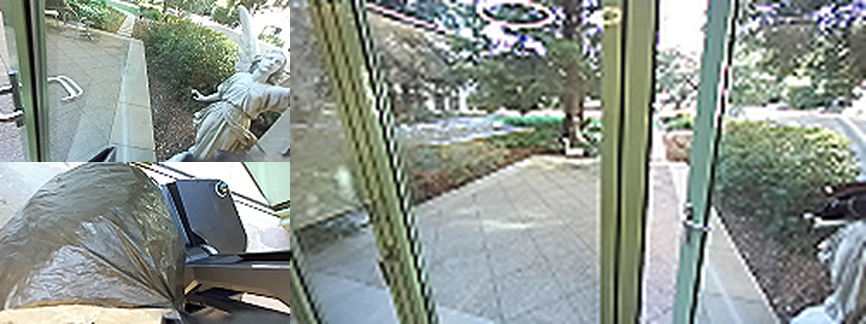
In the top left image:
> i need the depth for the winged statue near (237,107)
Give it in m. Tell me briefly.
The depth is 1.0 meters.
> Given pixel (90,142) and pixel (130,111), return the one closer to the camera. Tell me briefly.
The nearer one is pixel (90,142).
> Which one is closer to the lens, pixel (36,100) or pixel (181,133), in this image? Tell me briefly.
That would be pixel (36,100).
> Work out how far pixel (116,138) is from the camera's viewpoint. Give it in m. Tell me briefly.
That's 1.5 meters.
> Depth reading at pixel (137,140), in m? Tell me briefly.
About 1.6 meters from the camera.
